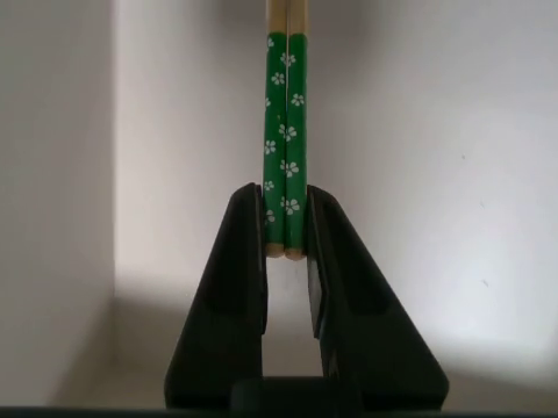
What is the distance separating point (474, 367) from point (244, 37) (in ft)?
0.827

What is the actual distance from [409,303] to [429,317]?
0.053 ft

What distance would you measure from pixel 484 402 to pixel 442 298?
0.282 feet

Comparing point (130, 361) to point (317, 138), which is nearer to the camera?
point (317, 138)

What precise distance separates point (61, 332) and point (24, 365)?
0.030m

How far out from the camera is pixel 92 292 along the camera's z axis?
0.252 m

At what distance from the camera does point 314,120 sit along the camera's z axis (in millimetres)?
209

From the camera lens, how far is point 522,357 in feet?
0.822

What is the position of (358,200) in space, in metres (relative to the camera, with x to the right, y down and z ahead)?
(0.045, -0.005, 0.222)

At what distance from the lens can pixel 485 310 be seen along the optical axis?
0.243 m

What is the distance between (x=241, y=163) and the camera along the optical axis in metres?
0.226

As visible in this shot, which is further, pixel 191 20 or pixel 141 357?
pixel 141 357

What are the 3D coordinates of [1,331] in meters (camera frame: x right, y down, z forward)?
(-0.136, 0.060, 0.176)

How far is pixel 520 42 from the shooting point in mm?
181

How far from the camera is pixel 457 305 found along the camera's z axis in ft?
0.804

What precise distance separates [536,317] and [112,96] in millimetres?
292

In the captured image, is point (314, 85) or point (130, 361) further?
point (130, 361)

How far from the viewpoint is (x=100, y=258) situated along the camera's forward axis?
25.4 cm

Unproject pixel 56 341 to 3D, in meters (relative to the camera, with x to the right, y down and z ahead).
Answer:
(-0.136, 0.082, 0.222)

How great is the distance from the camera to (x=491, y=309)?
0.243 metres

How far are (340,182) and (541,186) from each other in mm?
104
